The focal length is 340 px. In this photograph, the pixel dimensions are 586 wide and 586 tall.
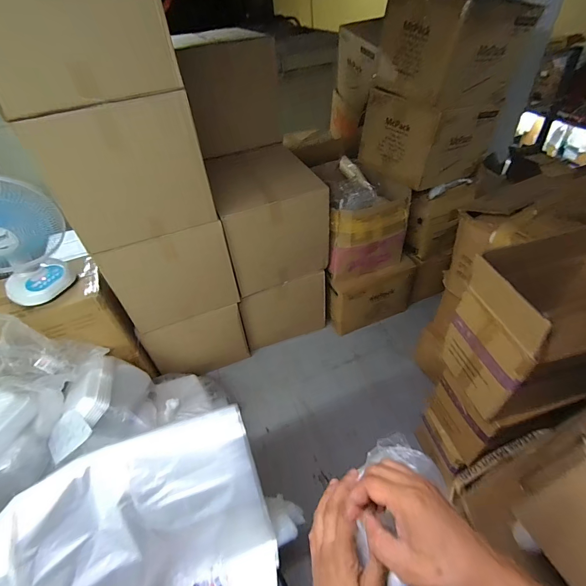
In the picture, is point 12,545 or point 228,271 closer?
point 12,545

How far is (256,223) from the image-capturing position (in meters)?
1.333

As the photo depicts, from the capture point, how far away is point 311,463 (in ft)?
4.811

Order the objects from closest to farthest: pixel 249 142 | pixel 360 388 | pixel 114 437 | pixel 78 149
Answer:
pixel 78 149 → pixel 114 437 → pixel 360 388 → pixel 249 142

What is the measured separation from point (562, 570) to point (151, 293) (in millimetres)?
1334

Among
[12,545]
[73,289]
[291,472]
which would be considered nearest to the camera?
[12,545]

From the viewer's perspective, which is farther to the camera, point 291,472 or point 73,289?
point 291,472

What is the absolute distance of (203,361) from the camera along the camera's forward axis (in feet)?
5.655

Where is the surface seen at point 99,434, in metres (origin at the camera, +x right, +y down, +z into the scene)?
(-0.648, 0.473, 1.133)

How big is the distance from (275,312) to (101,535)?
1.169 m

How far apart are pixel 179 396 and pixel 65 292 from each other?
598 mm

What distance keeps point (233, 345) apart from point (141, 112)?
111.2 cm

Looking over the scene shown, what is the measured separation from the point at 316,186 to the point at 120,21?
770 mm

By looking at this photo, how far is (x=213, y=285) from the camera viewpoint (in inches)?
56.96

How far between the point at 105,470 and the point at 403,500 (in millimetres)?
621

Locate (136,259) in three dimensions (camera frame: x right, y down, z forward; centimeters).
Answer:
(-56.5, -12.3, 122.4)

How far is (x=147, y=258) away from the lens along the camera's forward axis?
1.241 metres

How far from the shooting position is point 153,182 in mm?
1092

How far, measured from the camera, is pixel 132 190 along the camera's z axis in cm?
108.8

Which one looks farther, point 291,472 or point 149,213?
point 291,472

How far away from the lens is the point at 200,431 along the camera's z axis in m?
0.717

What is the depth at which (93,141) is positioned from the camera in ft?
3.134

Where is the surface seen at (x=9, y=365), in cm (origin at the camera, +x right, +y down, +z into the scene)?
(-96.3, 24.5, 115.1)
